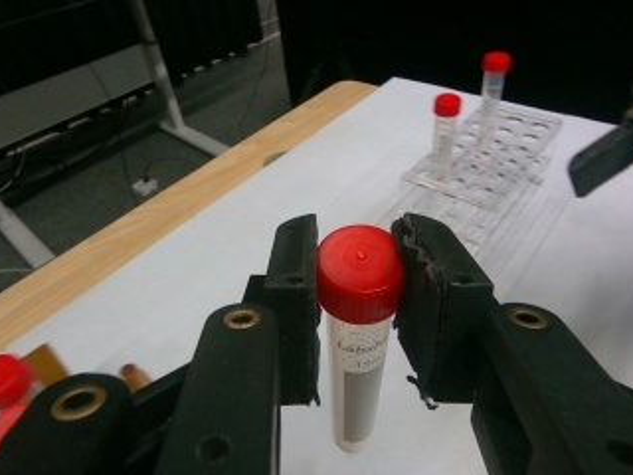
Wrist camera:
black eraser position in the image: Black eraser not visible
true distance the red-capped tube at x=359, y=297 to point x=256, y=99: 6.9 feet
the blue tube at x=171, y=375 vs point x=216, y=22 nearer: Blue tube not visible
point x=107, y=181 camera distance: 5.5 feet
